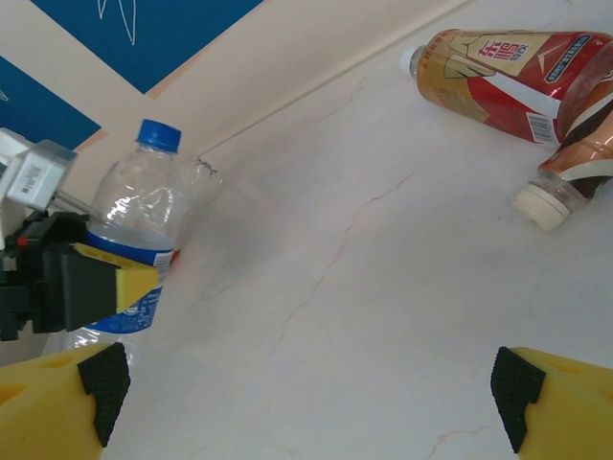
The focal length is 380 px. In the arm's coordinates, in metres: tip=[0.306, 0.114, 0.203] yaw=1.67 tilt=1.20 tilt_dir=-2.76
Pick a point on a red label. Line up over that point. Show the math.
Red label: at (508, 72)
Where the gripper would land: (495, 447)
Offset right in the image: about 0.086 m
Offset up in the image: about 0.226 m
Image right, in the arm's axes = (cos(yaw), sin(yaw)) = (cos(1.67), sin(1.67)) = (-0.099, 0.995)
Image up, in the arm's axes = (-sin(yaw), cos(yaw)) = (-0.995, -0.099)
Move = offset right * image right + offset up * image up = 0.086 * (-0.099, 0.995) + 0.226 * (-0.995, -0.099) = (-0.233, 0.063) m
New position = tip + move = (0.306, 0.114) + (-0.233, 0.063) = (0.073, 0.177) m
Length of the move = sqrt((-0.233)^2 + 0.063^2) = 0.241 m
Lined up already (within 0.02 m)? 0.241 >= 0.02, so no
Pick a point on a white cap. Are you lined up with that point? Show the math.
White cap: at (542, 206)
Where the gripper would land: (495, 447)
Offset right in the image: about 0.071 m
Offset up in the image: about 0.130 m
Image right, in the arm's axes = (cos(yaw), sin(yaw)) = (cos(1.67), sin(1.67)) = (-0.099, 0.995)
Image up, in the arm's axes = (-sin(yaw), cos(yaw)) = (-0.995, -0.099)
Move = offset right * image right + offset up * image up = 0.071 * (-0.099, 0.995) + 0.130 * (-0.995, -0.099) = (-0.136, 0.058) m
New position = tip + move = (0.306, 0.114) + (-0.136, 0.058) = (0.170, 0.172) m
Length of the move = sqrt((-0.136)^2 + 0.058^2) = 0.148 m
Lined up (within 0.02 m)? 0.148 >= 0.02, so no
